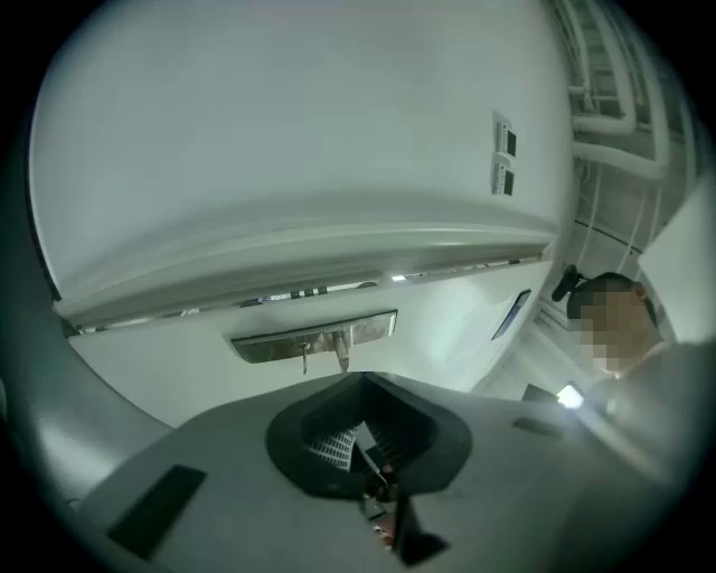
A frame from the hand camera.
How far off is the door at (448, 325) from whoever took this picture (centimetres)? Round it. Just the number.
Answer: 49
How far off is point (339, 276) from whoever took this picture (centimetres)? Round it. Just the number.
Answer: 31
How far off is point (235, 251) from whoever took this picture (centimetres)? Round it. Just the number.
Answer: 24
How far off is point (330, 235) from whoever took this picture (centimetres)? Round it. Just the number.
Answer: 27
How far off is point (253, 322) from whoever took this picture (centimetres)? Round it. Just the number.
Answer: 29
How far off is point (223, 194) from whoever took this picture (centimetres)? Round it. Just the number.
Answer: 21
